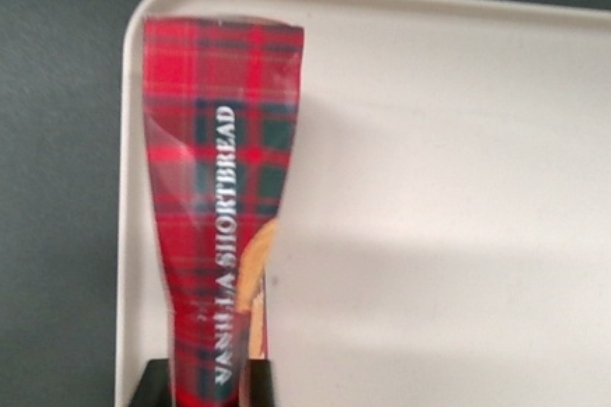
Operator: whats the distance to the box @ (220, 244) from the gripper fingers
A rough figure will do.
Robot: 2 in
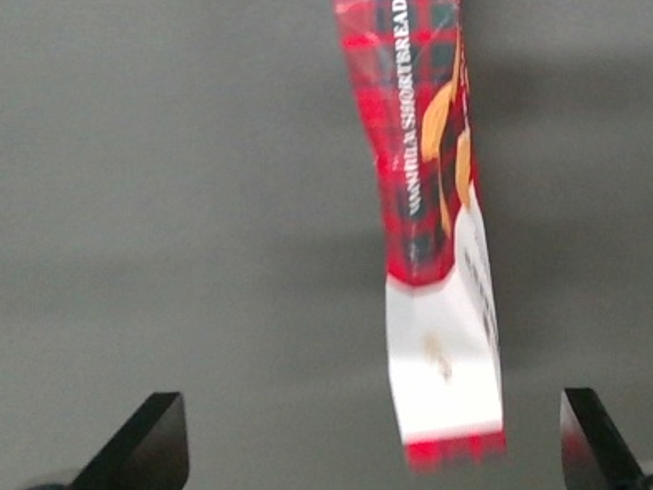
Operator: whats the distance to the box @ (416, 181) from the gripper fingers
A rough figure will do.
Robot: 3 in
